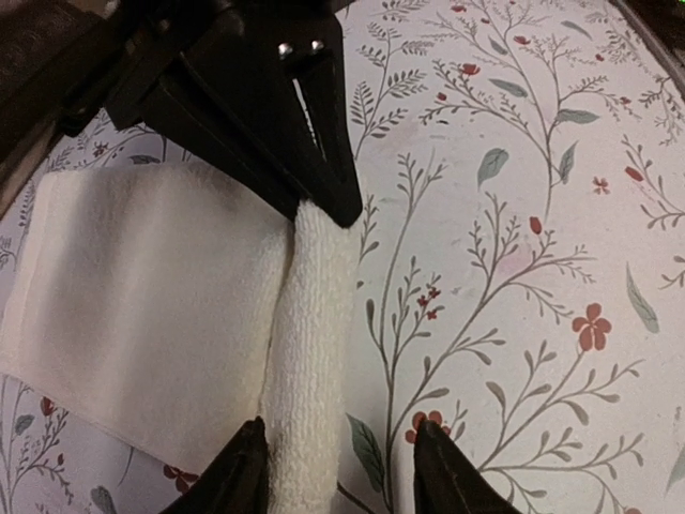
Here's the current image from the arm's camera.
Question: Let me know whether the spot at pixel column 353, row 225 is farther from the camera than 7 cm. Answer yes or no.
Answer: Yes

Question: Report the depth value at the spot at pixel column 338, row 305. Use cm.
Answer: ~11.9 cm

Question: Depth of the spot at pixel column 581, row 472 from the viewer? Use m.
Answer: ~0.093 m

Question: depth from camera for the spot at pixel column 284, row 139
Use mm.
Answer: ~102 mm

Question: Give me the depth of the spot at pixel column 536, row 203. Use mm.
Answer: ~141 mm

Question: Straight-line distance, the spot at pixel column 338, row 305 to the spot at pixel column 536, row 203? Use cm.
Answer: ~9.6 cm

